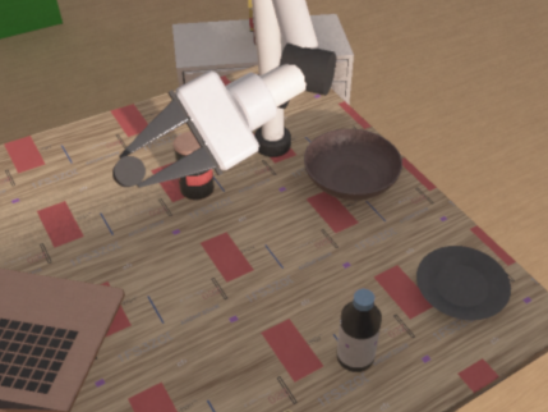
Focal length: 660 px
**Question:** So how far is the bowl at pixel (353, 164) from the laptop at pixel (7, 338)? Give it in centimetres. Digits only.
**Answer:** 70.9

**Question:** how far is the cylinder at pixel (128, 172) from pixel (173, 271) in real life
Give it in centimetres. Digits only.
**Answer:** 40.8

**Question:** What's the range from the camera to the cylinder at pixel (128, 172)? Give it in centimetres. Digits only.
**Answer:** 78.7

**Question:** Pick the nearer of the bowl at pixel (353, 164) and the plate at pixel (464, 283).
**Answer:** plate

